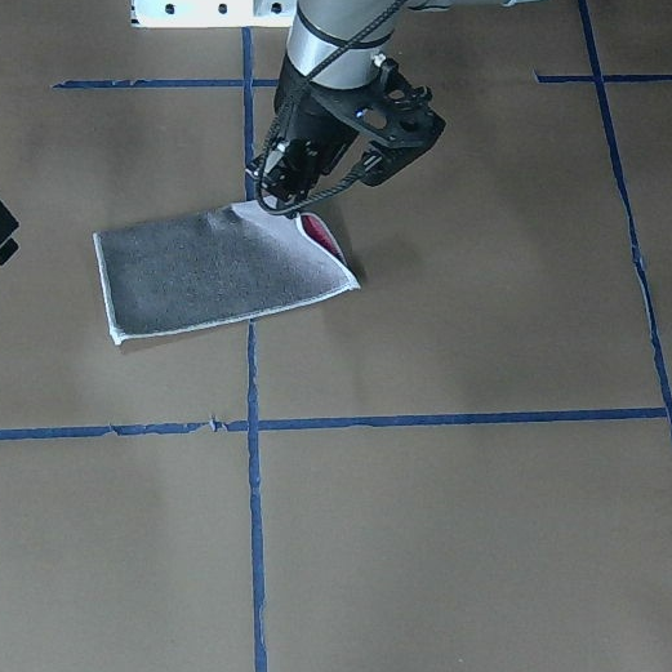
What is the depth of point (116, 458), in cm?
81.7
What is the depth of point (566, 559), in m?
0.797
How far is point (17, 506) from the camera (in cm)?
79.3
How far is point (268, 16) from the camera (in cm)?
102.1
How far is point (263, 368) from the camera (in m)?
0.855
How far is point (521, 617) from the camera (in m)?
0.776
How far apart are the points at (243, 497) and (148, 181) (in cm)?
35.0
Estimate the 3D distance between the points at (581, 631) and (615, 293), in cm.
33.7
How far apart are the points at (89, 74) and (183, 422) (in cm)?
42.3
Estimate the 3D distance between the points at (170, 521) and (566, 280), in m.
0.461
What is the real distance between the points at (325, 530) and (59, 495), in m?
0.240
